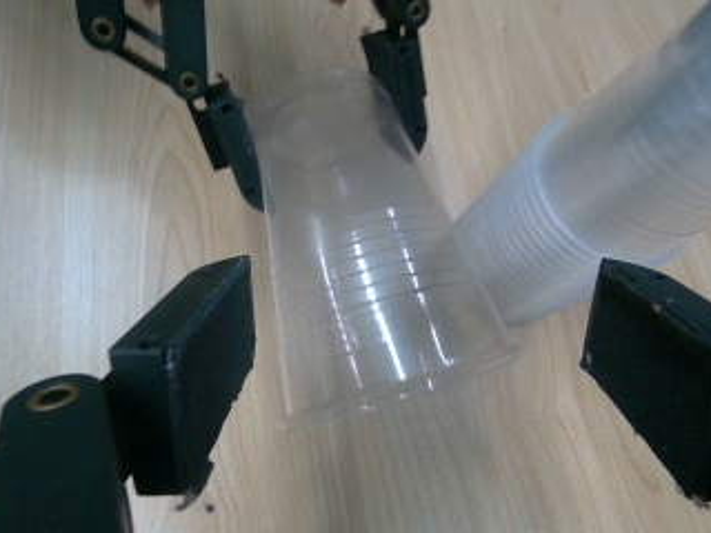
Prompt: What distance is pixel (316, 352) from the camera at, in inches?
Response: 4.6 inches

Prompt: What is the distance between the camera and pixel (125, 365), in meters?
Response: 0.066 meters

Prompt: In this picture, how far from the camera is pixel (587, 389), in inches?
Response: 9.8 inches

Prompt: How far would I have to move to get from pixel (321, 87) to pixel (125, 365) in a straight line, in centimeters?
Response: 10.4 centimeters

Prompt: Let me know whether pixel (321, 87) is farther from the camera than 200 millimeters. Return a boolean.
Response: False

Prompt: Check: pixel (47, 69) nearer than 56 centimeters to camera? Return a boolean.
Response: True

